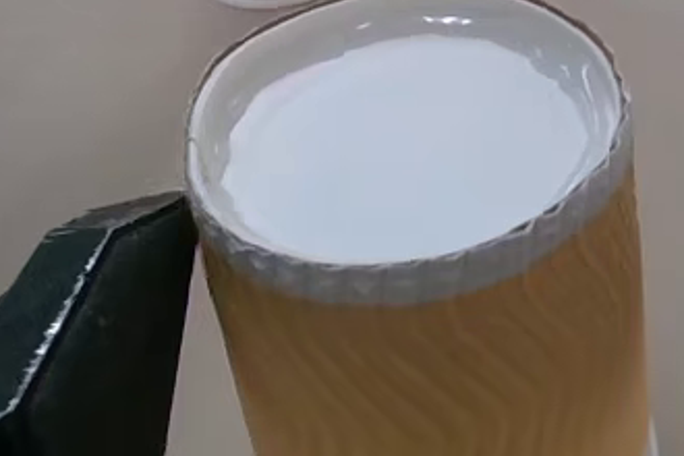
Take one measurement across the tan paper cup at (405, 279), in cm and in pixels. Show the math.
Real span ≈ 4.9 cm
Opposite edges: (213, 294), (639, 263)
Span in pixels = √((639 - 213)² + (294 - 263)²) = 427 px
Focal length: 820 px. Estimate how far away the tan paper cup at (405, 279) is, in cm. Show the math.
Depth = focal length × real span / span in pixels = 820 × 4.9 / 427 = 9.4 cm
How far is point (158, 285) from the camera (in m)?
0.091
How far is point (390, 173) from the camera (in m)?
0.089
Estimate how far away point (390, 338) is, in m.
0.081
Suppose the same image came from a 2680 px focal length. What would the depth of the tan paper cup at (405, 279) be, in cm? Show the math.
Depth = focal length × real span / span in pixels = 2680 × 4.9 / 427 = 30.8 cm
